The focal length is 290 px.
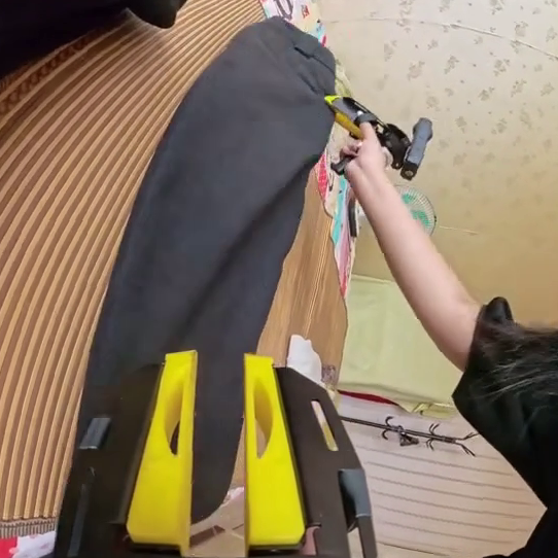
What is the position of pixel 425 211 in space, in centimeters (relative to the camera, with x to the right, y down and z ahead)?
(76.7, -38.4, 146.6)

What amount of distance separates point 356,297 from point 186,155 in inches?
94.35

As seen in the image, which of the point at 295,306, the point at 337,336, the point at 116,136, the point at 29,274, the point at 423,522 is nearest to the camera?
the point at 29,274

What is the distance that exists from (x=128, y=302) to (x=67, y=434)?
0.120 meters

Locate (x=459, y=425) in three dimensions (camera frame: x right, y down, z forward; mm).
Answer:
(1674, 1147, 2122)

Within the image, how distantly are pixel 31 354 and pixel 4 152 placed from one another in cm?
13.8

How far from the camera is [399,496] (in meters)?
1.994

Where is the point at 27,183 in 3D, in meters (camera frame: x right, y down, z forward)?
(-0.157, -0.077, 0.144)

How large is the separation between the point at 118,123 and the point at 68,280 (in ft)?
0.475

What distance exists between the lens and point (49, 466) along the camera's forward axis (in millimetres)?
132

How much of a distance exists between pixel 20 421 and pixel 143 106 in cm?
28.6

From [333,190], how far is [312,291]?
49.2 centimetres

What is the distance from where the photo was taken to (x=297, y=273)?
68.2 cm

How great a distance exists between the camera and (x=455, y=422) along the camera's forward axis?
7.043ft

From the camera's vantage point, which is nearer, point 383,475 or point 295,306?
point 295,306

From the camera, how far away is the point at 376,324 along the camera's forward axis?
239.7 centimetres

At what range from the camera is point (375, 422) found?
7.425ft

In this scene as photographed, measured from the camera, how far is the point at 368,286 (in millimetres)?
2576

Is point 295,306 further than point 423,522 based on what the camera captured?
No

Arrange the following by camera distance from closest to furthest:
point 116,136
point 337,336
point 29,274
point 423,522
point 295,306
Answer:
point 29,274 < point 116,136 < point 295,306 < point 337,336 < point 423,522

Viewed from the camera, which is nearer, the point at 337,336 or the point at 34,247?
the point at 34,247

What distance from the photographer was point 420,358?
221.0 cm

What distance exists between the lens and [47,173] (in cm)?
15.9
